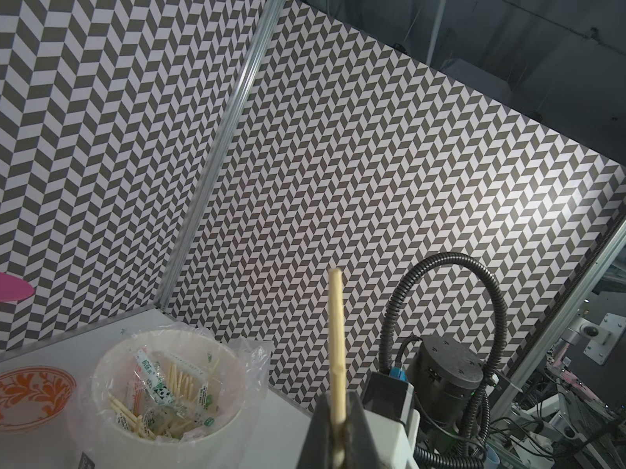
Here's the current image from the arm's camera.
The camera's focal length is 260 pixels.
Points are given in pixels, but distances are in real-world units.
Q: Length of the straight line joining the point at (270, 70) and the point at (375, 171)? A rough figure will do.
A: 38 centimeters.
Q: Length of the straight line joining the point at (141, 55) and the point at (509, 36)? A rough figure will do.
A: 263 centimeters.
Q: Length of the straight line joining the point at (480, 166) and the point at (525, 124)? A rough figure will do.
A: 12 centimeters.
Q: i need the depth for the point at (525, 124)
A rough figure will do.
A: 59 centimeters.
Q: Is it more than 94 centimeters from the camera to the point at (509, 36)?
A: Yes.
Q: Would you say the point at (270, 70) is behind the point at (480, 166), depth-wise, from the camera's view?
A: Yes.
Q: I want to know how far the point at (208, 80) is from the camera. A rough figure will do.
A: 64 centimeters.
